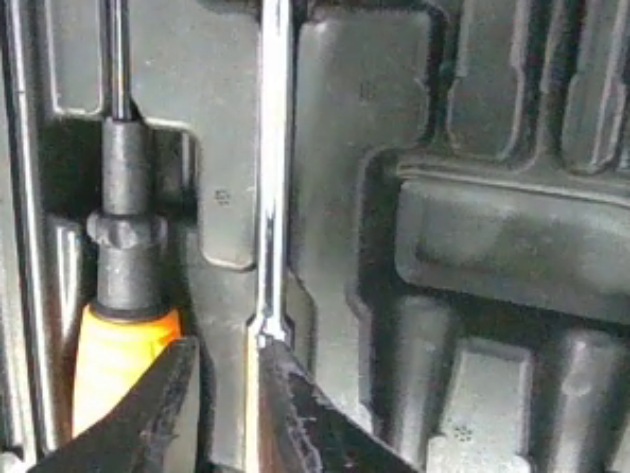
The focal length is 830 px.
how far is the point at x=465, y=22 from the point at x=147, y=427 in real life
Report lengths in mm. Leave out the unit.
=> 80
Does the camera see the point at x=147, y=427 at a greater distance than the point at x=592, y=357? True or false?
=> False.
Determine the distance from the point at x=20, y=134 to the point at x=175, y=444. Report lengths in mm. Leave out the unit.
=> 90
